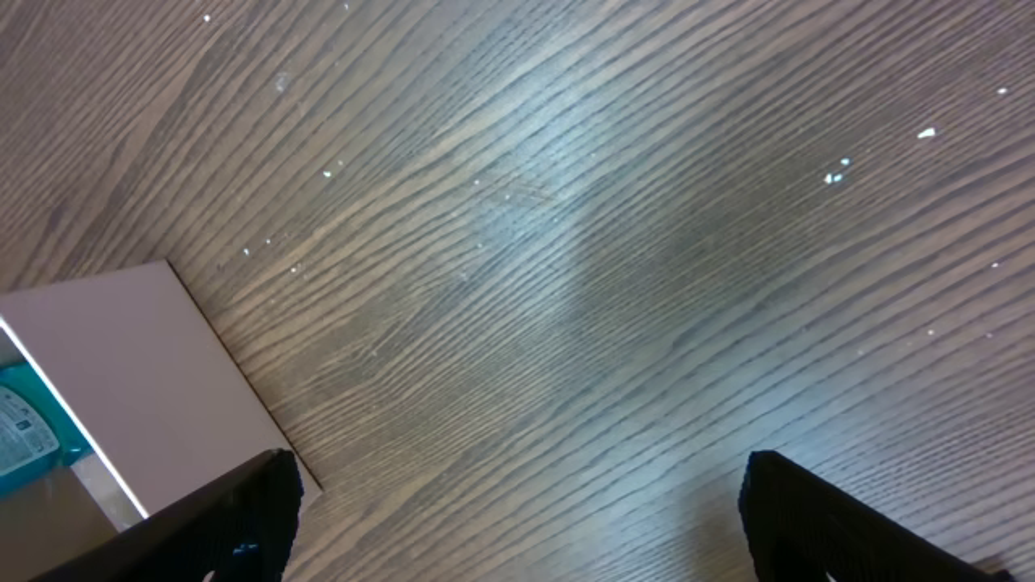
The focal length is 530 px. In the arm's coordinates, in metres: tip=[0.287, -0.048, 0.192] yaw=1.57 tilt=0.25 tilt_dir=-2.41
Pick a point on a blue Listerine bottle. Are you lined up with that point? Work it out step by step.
Blue Listerine bottle: pixel (44, 443)
Going straight down, the gripper lands at: (577, 266)
Gap right in the picture: about -0.328 m
Gap up in the picture: about -0.120 m
Picture right, in the arm's axes = (cos(yaw), sin(yaw)) = (cos(1.57), sin(1.57)) = (0.001, 1.000)
Picture up, in the arm's axes = (-sin(yaw), cos(yaw)) = (-1.000, 0.001)
Move = gap right * picture right + gap up * picture up = -0.328 * (0.001, 1.000) + (-0.120) * (-1.000, 0.001) = (0.120, -0.328) m
Goal = tip + move = (0.287, -0.048) + (0.120, -0.328) = (0.407, -0.376) m
Distance to move = sqrt(0.120^2 + (-0.328)^2) = 0.349 m
Lined up (within 0.02 m)? 0.349 >= 0.02, so no
